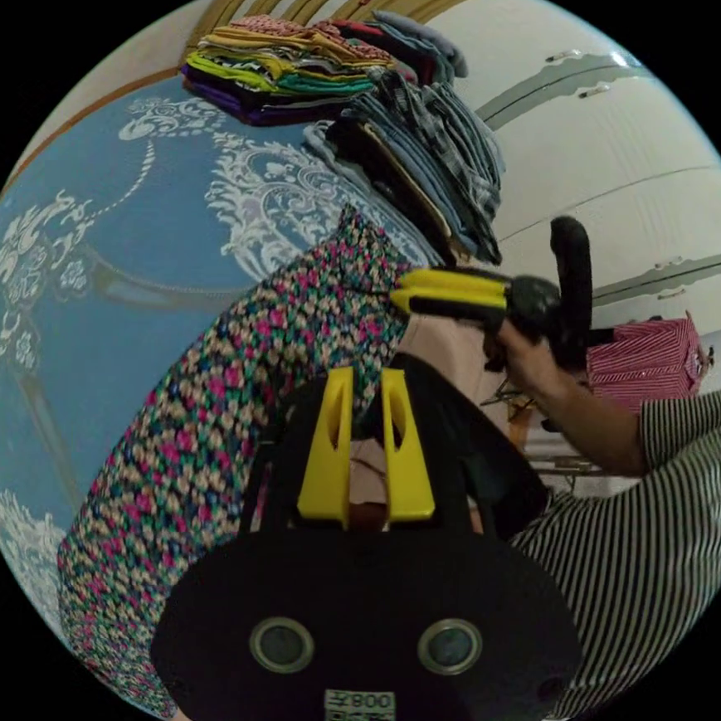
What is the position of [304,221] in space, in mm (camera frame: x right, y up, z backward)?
(-117, 289, -433)

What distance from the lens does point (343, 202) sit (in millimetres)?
504

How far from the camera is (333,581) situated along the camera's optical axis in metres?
0.038

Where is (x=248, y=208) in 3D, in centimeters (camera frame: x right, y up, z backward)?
(-21.6, 29.7, -37.3)

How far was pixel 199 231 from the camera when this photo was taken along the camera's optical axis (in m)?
0.316

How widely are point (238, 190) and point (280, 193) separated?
91 mm

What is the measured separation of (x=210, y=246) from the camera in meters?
0.326

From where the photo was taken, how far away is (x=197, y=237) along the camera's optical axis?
0.313m

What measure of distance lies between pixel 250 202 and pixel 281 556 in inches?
20.93

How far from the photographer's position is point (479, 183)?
0.615 meters

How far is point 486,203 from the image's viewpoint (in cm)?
63.4

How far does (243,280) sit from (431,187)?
0.456 meters

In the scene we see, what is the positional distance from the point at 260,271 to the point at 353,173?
39.2cm

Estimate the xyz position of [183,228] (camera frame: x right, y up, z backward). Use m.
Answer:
(-0.303, 0.233, -0.301)

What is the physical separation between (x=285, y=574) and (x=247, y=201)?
537 millimetres

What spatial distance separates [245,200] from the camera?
37.1 centimetres

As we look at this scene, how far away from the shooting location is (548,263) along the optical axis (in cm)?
141.8

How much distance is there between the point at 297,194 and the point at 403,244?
293 mm
